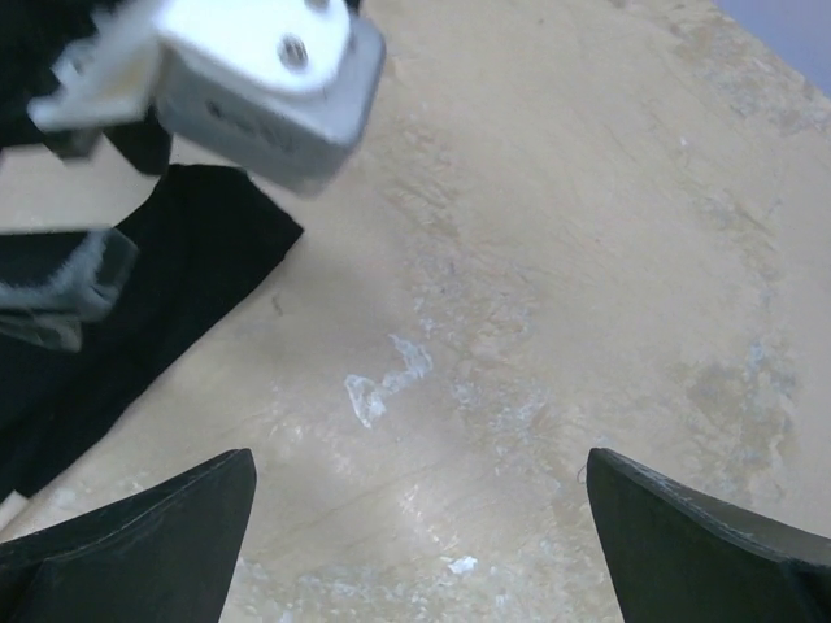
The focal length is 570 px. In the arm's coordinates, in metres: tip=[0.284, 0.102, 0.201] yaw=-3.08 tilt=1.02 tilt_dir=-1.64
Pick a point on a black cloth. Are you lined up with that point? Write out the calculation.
Black cloth: pixel (30, 403)
Going straight down, the gripper lands at: (352, 469)
Offset right in the picture ≈ -0.162 m
Offset up in the picture ≈ 0.031 m
Picture right, in the arm's axes = (cos(yaw), sin(yaw)) = (cos(-3.08), sin(-3.08)) = (-0.998, -0.062)
Picture up, in the arm's axes = (-sin(yaw), cos(yaw)) = (0.062, -0.998)
Move = offset right × picture right + offset up × picture up = -0.162 × (-0.998, -0.062) + 0.031 × (0.062, -0.998) = (0.164, -0.021) m
Goal = tip + move = (0.284, 0.102) + (0.164, -0.021) = (0.448, 0.081) m
Distance to move = √(0.164² + (-0.021)²) = 0.165 m
Lined up (within 0.02 m)? 0.165 ≥ 0.02, so no
